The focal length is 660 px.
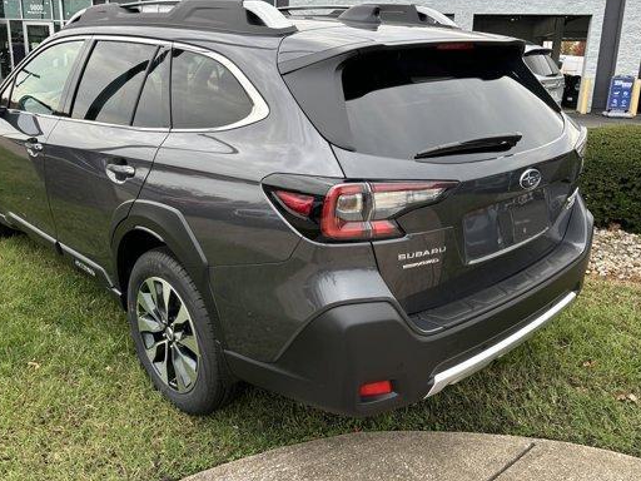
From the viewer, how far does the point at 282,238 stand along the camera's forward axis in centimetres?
227

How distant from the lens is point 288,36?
260 cm

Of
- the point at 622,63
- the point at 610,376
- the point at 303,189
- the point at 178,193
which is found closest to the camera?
the point at 303,189

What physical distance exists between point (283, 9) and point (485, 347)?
2688mm

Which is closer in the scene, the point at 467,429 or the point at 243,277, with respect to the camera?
the point at 243,277

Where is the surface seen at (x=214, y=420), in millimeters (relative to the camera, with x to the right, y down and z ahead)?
(-481, 815, 2992)

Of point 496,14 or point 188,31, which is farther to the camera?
point 496,14

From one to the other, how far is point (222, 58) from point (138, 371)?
1.67 meters

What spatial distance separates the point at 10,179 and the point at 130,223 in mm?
1763

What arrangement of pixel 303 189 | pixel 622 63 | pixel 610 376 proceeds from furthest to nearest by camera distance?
pixel 622 63
pixel 610 376
pixel 303 189

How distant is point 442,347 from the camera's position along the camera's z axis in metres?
2.36

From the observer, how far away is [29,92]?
413 cm

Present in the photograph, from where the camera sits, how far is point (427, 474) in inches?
106

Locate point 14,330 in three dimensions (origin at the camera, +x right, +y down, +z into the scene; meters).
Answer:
(-1.75, 0.51, 3.72)

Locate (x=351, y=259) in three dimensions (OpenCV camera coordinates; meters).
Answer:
(0.10, 0.06, 2.21)

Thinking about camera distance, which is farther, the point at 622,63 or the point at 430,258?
the point at 622,63

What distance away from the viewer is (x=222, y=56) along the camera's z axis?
2696mm

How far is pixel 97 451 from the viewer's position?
2781 mm

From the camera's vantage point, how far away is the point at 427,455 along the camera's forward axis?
2807mm

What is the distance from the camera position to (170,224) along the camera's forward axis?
2.68 metres

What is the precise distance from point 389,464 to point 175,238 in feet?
4.20

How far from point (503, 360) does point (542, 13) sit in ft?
60.8

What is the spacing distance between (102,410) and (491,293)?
1.85 metres
